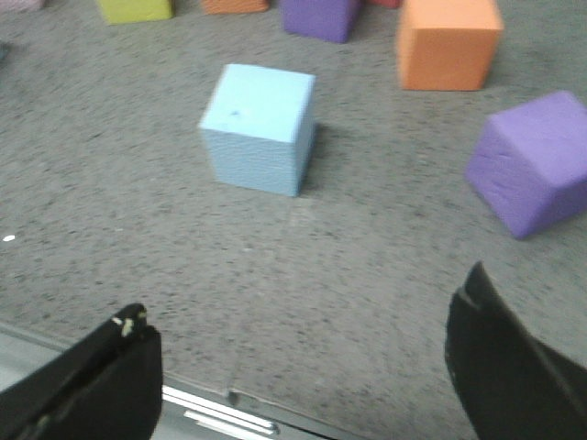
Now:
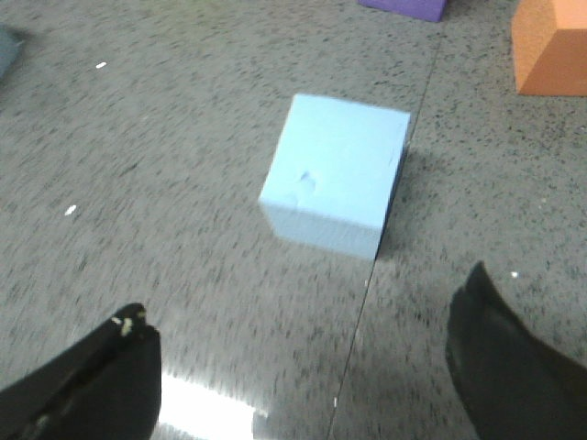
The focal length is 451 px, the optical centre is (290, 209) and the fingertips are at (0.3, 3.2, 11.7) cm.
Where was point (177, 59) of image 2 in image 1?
[138, 63]
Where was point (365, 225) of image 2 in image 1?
[281, 142]
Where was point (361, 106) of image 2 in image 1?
[279, 71]
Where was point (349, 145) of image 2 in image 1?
[269, 94]
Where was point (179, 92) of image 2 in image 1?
[139, 85]
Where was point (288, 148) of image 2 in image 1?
[223, 97]
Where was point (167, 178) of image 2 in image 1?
[127, 142]
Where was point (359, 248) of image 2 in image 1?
[281, 180]
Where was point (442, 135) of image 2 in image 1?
[348, 115]
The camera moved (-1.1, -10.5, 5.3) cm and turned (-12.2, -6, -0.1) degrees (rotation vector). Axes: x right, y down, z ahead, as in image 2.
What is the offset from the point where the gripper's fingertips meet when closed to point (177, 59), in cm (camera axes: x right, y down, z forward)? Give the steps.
Same point in image 1: (138, 63)
Lens distortion: small
Corrected for the turn = (138, 63) rotated by (12.2, 6, 0.1) degrees = (177, -46)
Disparity in y = -46 - 59 = -105 px
Pixels from centre = -46 - 209 = -255 px
Depth = (focal length * move down - pixels from centre * move ahead) / disparity = (451 * (-10.5) - (-255) * 5.3) / (-105) = (-4735.5 - (-1351.5)) / (-105) = -3384 / (-105) = 32.2 cm
Right of the camera = (x - centre x) * depth / focal length = (177 - 290) * 32.2 / 451 = -8.1 cm
Down from the camera = (y - centre y) * depth / focal length = (59 - 209) * 32.2 / 451 = -10.7 cm
Offset = (right, down, depth) - fingertips = (-8.1, -10.7, 32.2) - (0.3, 3.2, 11.7) = (-8.4, -13.9, 20.5) cm
Is that point where the fingertips would close? no
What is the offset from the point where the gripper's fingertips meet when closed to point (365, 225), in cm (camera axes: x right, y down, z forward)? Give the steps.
Same point in image 1: (281, 142)
Lens distortion: small
Corrected for the turn = (281, 142) rotated by (12.2, 6, 0.1) degrees = (330, 39)
Disparity in y = 39 - 225 = -186 px
Pixels from centre = 39 - 209 = -170 px
Depth = (focal length * move down - pixels from centre * move ahead) / disparity = (451 * (-10.5) - (-170) * 5.3) / (-186) = (-4735.5 - (-901)) / (-186) = -3834.5 / (-186) = 20.6 cm
Right of the camera = (x - centre x) * depth / focal length = (365 - 290) * 20.6 / 451 = 3.4 cm
Down from the camera = (y - centre y) * depth / focal length = (225 - 209) * 20.6 / 451 = 0.7 cm
Offset = (right, down, depth) - fingertips = (3.4, 0.7, 20.6) - (0.3, 3.2, 11.7) = (3.1, -2.5, 8.9) cm
Is that point where the fingertips would close? no
